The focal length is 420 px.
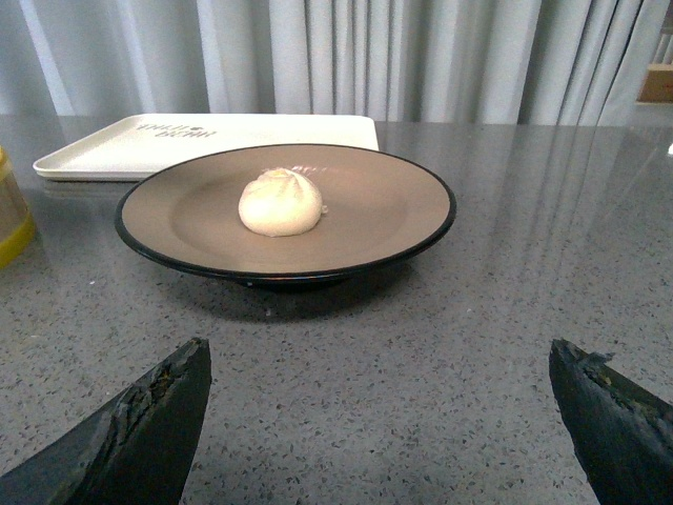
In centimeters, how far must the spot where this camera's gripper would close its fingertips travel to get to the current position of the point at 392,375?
11.0

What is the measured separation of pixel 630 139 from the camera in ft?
1.96

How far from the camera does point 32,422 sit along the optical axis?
0.18m

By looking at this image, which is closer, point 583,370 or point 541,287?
point 583,370

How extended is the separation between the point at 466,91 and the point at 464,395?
1.948ft

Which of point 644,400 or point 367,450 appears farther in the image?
point 367,450

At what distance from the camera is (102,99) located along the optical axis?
2.358ft

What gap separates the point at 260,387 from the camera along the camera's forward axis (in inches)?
7.69

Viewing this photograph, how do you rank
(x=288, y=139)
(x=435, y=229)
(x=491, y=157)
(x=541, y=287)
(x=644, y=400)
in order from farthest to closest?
(x=288, y=139), (x=491, y=157), (x=541, y=287), (x=435, y=229), (x=644, y=400)

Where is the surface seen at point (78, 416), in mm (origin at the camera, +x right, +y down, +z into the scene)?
(-114, 70, 182)

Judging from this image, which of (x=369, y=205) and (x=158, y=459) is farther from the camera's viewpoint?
(x=369, y=205)

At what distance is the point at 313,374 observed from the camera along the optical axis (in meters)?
0.20

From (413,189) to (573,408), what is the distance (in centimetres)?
23.4

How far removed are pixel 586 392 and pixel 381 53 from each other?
0.63 m

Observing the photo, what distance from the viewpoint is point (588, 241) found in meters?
0.33

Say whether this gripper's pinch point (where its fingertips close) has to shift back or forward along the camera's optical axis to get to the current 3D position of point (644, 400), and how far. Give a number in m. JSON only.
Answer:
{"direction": "back", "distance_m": 0.024}

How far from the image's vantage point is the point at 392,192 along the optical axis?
323mm

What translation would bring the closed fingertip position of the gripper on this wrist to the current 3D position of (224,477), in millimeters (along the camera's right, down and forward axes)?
(-51, 61, 57)

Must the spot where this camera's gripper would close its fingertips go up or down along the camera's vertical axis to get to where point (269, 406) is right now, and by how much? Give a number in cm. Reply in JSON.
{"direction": "down", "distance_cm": 4.4}

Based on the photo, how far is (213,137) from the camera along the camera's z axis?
0.58 meters

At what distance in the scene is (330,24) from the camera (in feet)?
2.00

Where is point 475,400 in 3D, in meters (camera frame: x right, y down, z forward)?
(0.063, 0.065, 0.190)

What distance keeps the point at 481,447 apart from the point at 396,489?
0.04 meters

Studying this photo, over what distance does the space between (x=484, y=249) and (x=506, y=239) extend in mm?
30

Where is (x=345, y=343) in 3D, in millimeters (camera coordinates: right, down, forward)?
(4, 46, 223)

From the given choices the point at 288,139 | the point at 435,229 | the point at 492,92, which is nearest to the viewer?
the point at 435,229

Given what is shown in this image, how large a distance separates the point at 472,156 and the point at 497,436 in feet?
1.37
